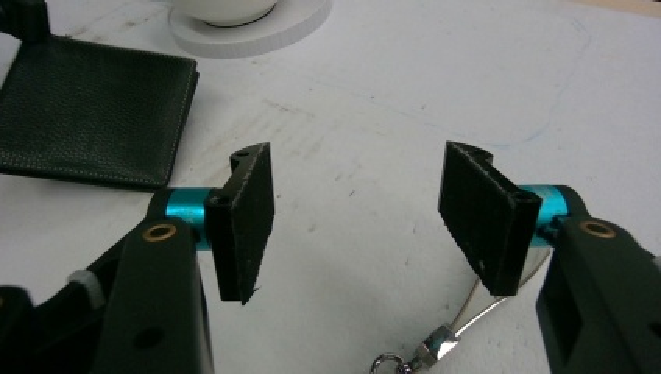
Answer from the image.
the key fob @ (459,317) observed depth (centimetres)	14.2
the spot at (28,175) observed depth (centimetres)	20.0
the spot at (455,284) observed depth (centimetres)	16.3
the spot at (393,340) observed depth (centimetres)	15.1
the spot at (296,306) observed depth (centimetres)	16.5
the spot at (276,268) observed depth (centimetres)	17.8
